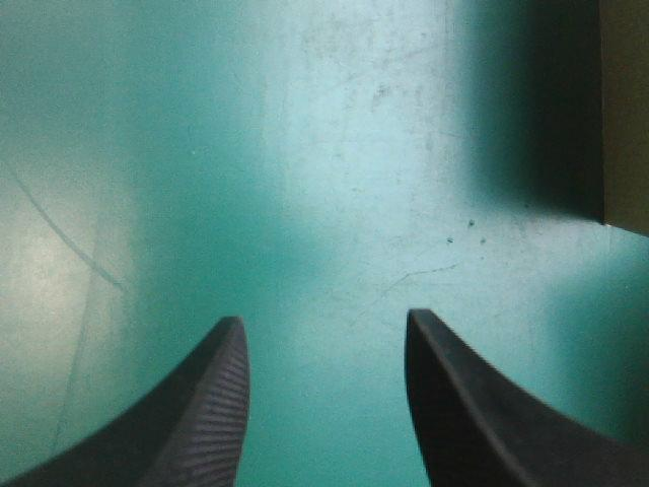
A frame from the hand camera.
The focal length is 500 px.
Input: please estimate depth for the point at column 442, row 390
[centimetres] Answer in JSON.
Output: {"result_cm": 8.9}
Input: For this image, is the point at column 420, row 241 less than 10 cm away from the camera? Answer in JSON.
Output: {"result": false}
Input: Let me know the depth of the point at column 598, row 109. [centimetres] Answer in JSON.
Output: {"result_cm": 25.5}
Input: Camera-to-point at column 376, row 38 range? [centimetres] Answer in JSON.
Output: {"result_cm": 24.0}
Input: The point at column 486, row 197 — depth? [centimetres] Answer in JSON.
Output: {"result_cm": 25.1}
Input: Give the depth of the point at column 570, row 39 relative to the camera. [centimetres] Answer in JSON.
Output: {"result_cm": 25.1}
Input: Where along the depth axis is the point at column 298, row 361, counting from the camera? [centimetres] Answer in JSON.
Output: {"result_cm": 24.4}
